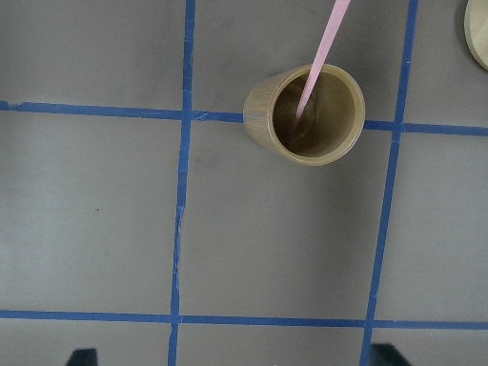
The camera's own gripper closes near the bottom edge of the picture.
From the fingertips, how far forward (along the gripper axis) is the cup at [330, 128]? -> The cup at [330, 128] is 27.7 cm ahead.
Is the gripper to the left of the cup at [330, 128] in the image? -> Yes.
